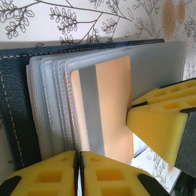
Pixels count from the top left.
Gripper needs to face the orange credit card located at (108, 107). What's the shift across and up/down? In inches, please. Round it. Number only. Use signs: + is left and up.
-1, 1
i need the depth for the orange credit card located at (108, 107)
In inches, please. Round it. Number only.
4
